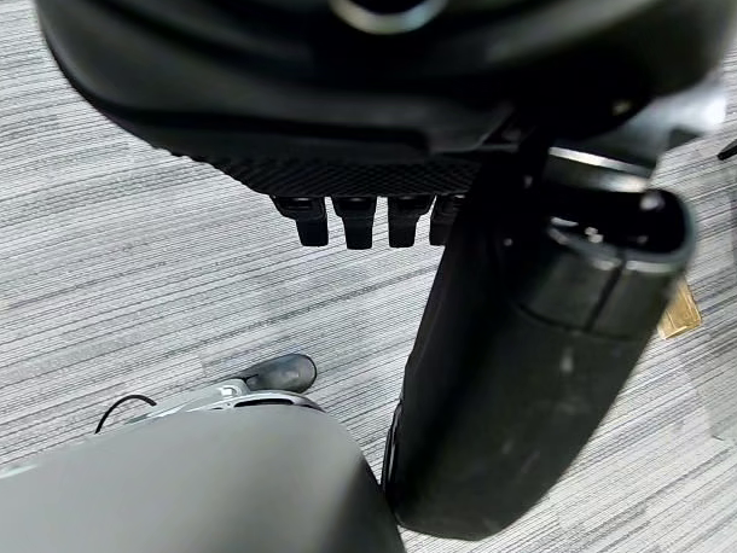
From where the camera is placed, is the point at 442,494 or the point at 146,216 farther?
the point at 146,216

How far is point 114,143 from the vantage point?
63.0 centimetres

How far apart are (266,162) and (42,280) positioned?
692 mm

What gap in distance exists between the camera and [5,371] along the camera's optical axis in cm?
55.1

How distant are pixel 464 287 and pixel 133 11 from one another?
0.06m

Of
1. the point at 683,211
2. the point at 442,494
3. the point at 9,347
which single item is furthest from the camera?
the point at 9,347

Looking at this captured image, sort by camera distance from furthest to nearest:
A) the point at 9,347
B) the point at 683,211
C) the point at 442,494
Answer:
the point at 9,347
the point at 442,494
the point at 683,211

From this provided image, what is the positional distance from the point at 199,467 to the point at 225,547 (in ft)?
0.09

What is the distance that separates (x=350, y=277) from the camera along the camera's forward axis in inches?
25.40

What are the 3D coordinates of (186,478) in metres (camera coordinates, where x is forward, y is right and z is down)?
(0.107, -0.053, 0.059)

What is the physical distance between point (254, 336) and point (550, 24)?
611 mm

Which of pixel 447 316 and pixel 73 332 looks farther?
pixel 73 332

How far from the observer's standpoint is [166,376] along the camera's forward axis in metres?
0.58

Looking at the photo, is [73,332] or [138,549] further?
[73,332]

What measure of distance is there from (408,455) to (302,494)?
0.146ft

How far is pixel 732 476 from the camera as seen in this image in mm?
694

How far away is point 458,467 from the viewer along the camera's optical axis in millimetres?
67

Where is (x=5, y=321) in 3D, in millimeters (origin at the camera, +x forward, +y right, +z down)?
(563, -539, 68)

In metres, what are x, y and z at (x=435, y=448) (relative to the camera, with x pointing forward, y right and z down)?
(0.068, 0.013, 0.033)

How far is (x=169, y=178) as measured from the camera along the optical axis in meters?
0.63

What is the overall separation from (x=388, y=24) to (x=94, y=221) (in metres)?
0.71

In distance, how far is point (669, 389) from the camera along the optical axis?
0.71m

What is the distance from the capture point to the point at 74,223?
0.60 metres
